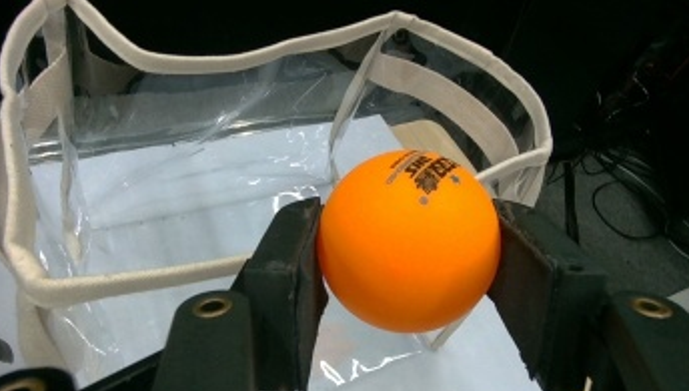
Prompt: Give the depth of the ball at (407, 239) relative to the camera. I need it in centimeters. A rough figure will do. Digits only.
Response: 7

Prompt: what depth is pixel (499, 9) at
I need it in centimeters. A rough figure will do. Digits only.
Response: 131

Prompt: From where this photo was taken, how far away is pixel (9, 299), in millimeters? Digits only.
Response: 326

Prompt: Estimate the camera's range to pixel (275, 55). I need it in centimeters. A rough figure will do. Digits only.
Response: 24

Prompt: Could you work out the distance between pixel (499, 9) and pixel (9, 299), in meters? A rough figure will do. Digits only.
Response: 1.38

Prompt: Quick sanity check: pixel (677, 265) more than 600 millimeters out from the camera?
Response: yes

